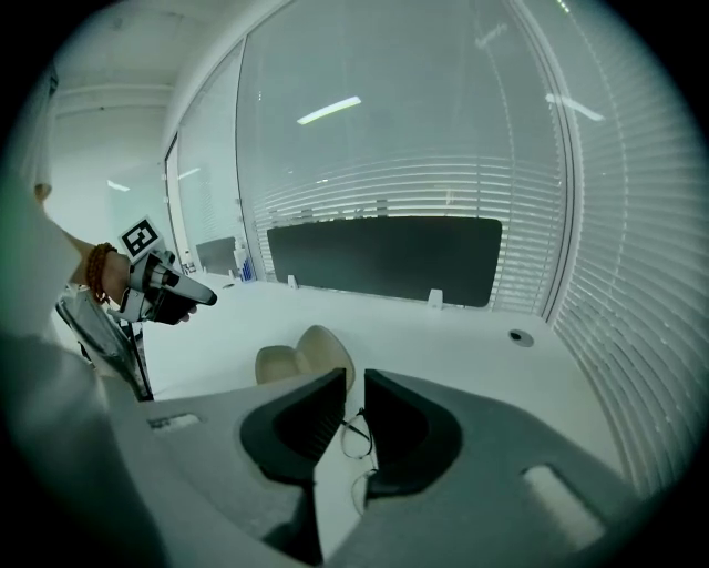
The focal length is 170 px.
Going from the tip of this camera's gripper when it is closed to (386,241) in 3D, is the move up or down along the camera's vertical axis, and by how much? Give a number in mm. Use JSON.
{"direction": "up", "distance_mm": 174}

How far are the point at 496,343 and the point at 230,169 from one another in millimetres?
1299

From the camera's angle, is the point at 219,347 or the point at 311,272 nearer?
the point at 219,347

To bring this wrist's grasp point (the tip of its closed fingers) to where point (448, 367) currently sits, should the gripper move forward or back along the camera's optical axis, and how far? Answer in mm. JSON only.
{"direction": "forward", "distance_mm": 161}

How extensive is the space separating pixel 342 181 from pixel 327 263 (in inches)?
11.05

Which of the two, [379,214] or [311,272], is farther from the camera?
[311,272]

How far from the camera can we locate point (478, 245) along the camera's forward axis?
1.180 feet

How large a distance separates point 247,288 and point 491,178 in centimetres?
102.3

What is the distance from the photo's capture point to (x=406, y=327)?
391 millimetres

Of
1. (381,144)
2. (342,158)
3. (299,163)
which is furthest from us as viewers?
(299,163)

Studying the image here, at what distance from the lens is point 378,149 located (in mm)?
408

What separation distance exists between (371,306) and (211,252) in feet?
4.193

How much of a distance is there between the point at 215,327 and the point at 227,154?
920mm

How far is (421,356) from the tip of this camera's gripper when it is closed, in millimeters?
257

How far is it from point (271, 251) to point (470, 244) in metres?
0.739

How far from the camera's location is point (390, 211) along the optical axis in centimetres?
45.6

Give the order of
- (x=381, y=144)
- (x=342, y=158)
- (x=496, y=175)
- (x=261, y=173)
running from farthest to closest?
1. (x=261, y=173)
2. (x=342, y=158)
3. (x=381, y=144)
4. (x=496, y=175)

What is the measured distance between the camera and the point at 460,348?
0.303m

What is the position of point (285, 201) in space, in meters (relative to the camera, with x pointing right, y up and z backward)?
(-0.288, 0.336, -0.610)

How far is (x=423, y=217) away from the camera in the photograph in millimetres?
398

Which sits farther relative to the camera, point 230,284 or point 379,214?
point 230,284

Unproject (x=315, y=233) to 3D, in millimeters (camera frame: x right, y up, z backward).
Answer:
(-142, 175, -558)

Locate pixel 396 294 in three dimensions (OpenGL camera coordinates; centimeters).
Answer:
(12.3, -3.3, -50.8)

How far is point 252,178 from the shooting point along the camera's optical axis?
0.641 metres

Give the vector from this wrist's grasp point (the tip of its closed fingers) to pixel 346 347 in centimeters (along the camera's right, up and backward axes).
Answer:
(-1.5, -8.6, -24.4)

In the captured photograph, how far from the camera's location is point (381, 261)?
1.606 ft

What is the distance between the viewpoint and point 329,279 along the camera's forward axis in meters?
0.602
